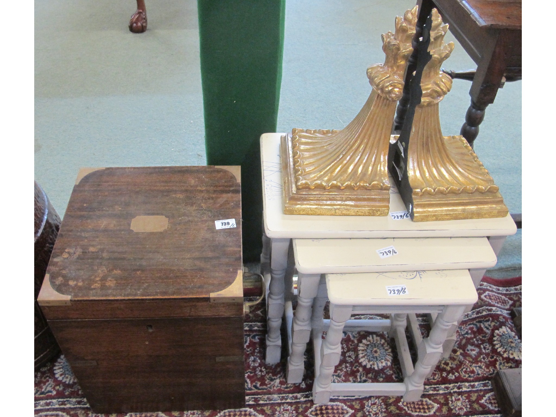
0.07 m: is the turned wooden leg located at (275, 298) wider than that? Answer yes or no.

no

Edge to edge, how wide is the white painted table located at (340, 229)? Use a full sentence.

The white painted table located at (340, 229) is roughly 0.49 m across.

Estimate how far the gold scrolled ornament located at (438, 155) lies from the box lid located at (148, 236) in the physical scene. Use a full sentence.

The Euclidean distance from the box lid located at (148, 236) to the gold scrolled ornament located at (438, 155) measures 0.60 m.

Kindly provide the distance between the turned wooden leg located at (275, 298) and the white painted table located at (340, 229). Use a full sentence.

Measured point to point, the turned wooden leg located at (275, 298) and the white painted table located at (340, 229) are 0.26 m apart.

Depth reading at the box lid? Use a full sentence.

The box lid is at a depth of 1.49 m.

